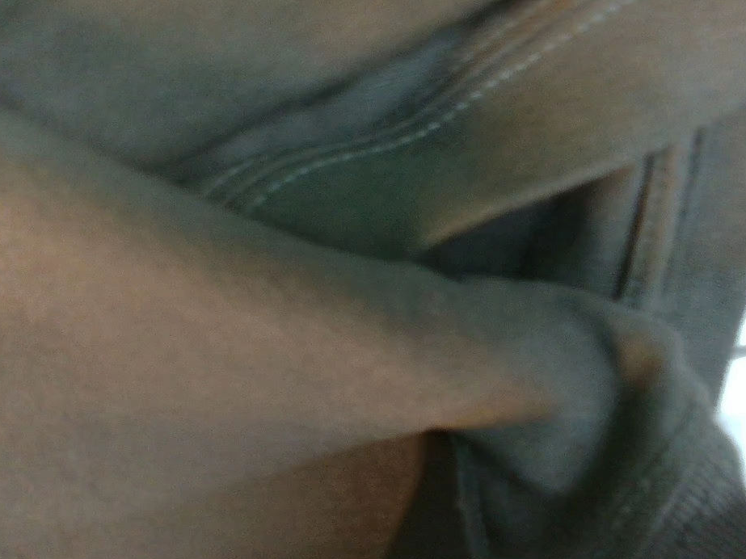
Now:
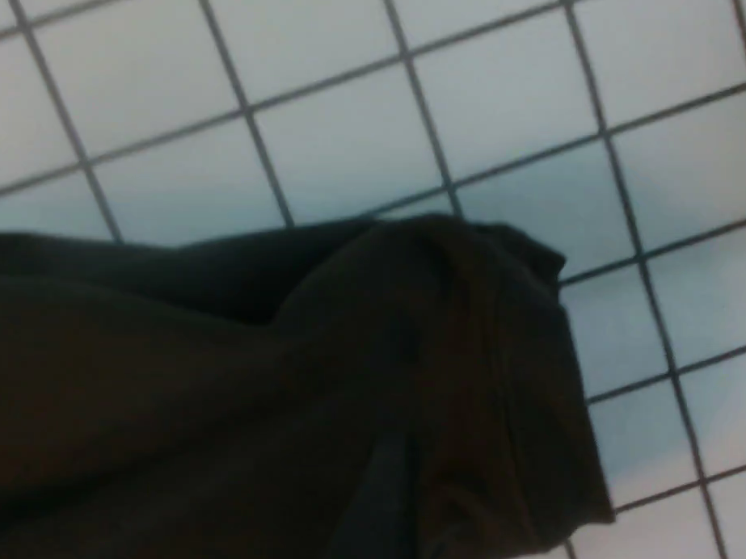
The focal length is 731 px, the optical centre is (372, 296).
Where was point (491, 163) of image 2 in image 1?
out of view
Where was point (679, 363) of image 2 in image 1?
out of view
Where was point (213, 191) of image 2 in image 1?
out of view
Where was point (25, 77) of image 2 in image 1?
out of view
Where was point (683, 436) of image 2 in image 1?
out of view
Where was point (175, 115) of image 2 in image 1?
out of view
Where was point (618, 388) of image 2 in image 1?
out of view
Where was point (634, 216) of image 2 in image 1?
out of view
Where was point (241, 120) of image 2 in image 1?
out of view
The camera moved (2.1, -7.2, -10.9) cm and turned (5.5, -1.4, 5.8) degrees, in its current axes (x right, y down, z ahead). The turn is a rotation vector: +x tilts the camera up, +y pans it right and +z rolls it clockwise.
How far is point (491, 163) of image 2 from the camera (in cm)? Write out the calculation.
In image 1: out of view, so can't triangulate
Depth by eye ≈ 19.6 cm
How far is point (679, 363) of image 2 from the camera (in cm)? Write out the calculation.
In image 1: out of view, so can't triangulate
Depth by eye ≈ 21.2 cm
